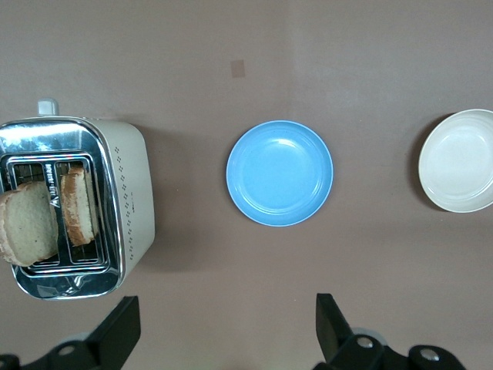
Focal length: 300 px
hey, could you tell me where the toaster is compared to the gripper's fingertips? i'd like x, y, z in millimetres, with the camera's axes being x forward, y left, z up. (205, 248, 115)
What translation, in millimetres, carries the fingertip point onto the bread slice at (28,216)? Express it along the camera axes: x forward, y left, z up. (209, 268, 27)
